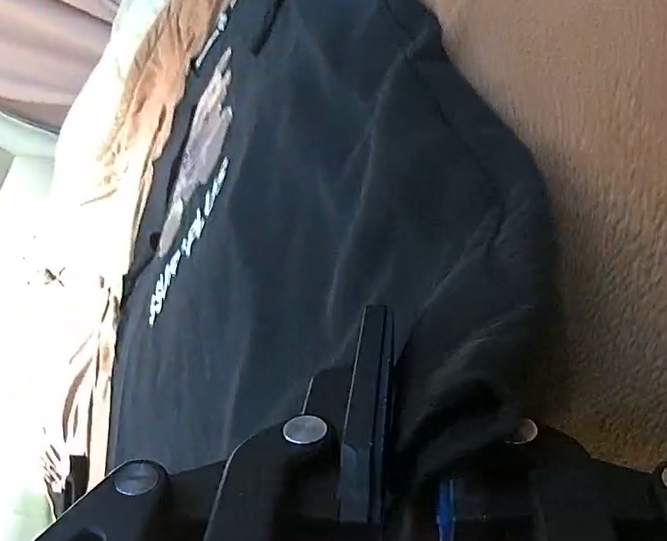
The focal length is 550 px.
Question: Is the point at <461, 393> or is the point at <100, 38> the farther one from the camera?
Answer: The point at <100, 38> is deeper.

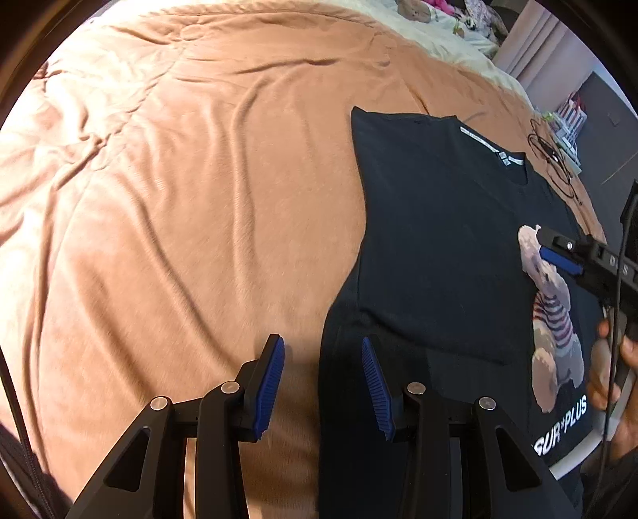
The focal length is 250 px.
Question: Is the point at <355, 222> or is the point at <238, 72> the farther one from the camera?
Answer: The point at <238, 72> is deeper.

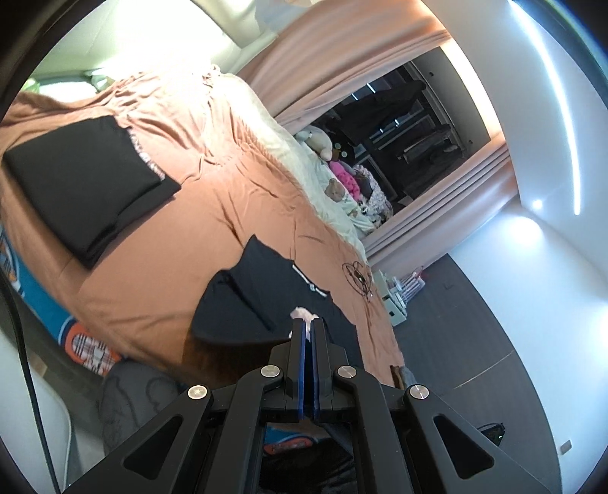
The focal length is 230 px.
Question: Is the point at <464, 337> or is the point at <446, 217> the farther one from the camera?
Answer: The point at <446, 217> is deeper.

